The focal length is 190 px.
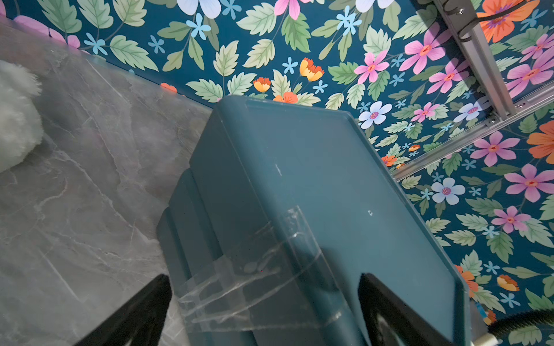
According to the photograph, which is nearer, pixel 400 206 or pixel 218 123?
pixel 218 123

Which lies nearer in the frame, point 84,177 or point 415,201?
point 84,177

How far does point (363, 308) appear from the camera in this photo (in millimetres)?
90

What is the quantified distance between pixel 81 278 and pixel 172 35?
0.37 m

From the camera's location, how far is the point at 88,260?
21.2 centimetres

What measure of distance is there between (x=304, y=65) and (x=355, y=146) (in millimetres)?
291

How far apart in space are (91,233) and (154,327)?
0.21 metres

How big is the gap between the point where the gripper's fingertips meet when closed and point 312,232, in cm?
3.4

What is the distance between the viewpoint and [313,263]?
0.10 m

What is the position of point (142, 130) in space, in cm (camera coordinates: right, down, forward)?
(-21.0, -7.0, 32.4)

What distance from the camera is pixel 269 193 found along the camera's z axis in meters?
0.11

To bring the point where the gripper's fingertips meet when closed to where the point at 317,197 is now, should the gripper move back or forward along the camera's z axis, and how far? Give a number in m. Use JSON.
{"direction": "forward", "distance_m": 0.035}

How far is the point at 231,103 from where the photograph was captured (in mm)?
131

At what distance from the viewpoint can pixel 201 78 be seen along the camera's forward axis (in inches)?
16.27

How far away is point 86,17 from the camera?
0.31 metres

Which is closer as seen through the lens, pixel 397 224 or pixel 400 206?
pixel 397 224

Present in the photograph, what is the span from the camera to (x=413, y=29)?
0.39m

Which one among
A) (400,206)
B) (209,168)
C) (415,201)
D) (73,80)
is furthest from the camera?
(415,201)

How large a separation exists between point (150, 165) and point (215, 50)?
0.790 feet

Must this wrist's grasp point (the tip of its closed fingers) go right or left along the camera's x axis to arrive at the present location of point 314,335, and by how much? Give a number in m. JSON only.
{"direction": "right", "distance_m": 0.023}

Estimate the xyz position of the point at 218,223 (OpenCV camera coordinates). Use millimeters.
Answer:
(-38, 35, 149)

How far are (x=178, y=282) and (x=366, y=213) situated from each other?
214mm

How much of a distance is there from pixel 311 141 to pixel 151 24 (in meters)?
0.36

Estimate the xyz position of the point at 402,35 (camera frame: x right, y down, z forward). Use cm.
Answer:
(27.7, -26.8, 39.4)

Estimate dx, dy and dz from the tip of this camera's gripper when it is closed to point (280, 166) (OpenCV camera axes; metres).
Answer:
(0.008, -0.055, 0.028)

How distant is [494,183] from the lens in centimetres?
58.6

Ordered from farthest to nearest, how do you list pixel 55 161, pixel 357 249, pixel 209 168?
pixel 55 161
pixel 209 168
pixel 357 249
